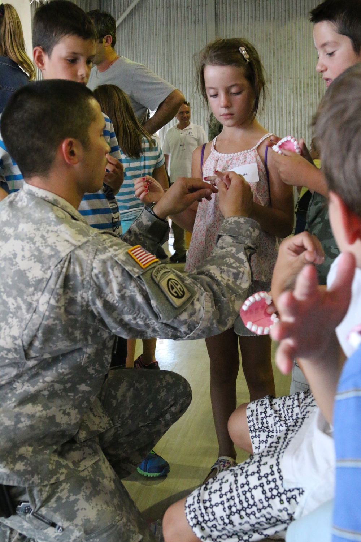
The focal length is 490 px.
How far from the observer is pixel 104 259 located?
45.1 inches

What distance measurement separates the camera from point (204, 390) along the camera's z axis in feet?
8.20

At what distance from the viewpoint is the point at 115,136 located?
1.94 meters

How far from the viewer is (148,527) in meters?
1.32

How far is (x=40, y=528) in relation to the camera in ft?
3.89

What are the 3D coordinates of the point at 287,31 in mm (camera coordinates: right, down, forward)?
(1843, -4138, 8500)

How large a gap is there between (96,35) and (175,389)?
4.54 ft

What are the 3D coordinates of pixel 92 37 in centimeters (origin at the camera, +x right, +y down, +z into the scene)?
(-32, -86, 182)

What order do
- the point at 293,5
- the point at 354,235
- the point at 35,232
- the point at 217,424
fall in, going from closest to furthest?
the point at 354,235 < the point at 35,232 < the point at 217,424 < the point at 293,5

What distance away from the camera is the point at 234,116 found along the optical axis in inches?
67.1

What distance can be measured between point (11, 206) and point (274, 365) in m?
2.10

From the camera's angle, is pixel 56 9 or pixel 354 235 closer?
pixel 354 235

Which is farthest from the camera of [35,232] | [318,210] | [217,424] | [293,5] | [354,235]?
[293,5]

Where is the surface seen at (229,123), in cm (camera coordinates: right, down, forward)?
(17, -52, 174)

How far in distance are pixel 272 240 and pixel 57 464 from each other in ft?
3.41

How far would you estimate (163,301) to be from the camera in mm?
1160

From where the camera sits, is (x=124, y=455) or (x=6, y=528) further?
(x=124, y=455)

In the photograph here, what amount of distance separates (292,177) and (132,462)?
1051 millimetres

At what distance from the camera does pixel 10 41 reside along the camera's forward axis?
7.68 feet

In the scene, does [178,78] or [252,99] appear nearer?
[252,99]

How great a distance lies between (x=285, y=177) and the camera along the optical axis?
58.6 inches

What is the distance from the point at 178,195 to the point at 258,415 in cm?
73

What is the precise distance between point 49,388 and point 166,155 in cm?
513
